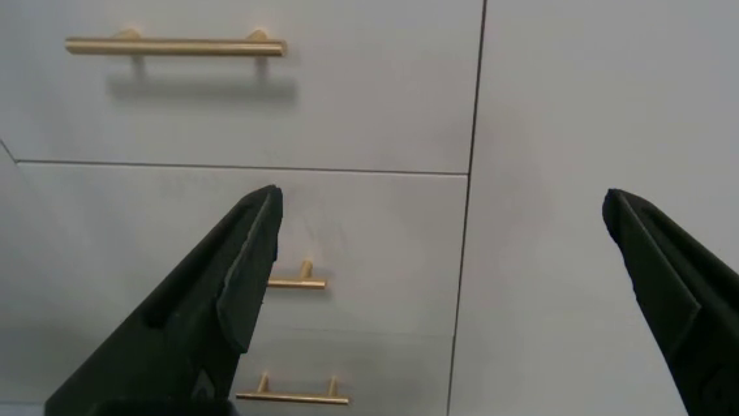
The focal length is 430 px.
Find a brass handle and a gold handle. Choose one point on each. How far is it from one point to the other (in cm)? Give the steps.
Brass handle: at (305, 282), depth ≈ 42.3 cm
Gold handle: at (125, 43), depth ≈ 26.6 cm
Difference across the image ≈ 19.1 cm
Depth difference = 42.3 − 26.6 = 15.7 cm
Straight-line distance = √(difference across the image² + depth difference²) = √(19.1² + 15.7²) = 24.7 cm
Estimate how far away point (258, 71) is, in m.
0.304
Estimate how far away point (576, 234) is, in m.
0.401
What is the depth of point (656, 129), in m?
0.328
